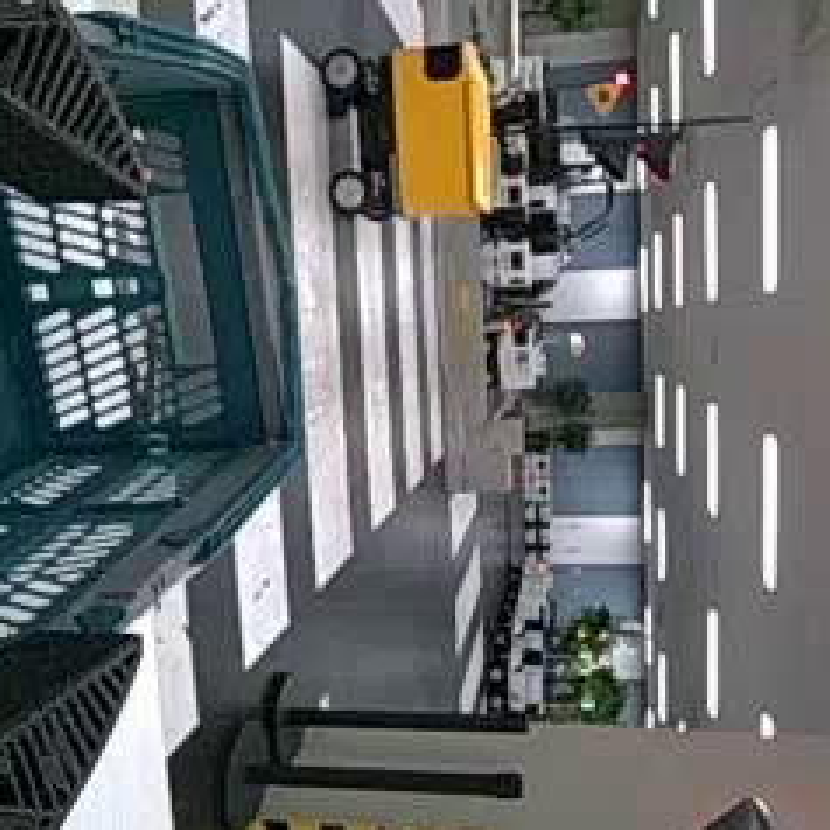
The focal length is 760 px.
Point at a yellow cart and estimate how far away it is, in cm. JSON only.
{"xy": [415, 92], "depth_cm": 333.3}
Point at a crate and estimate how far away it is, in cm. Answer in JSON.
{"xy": [47, 397], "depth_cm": 41.3}
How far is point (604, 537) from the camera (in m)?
13.794
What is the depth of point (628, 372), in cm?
1339.2
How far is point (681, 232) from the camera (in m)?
9.736
